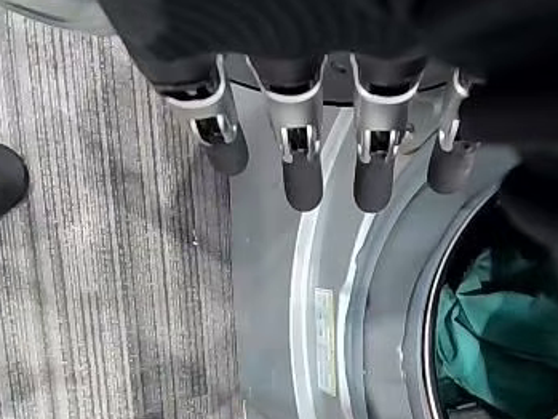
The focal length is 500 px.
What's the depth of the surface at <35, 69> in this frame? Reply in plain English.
Estimated at 22.6 inches.

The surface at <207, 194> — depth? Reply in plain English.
The surface at <207, 194> sits about 24.3 inches away.

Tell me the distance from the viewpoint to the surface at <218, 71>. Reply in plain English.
I'd estimate 5.2 inches.

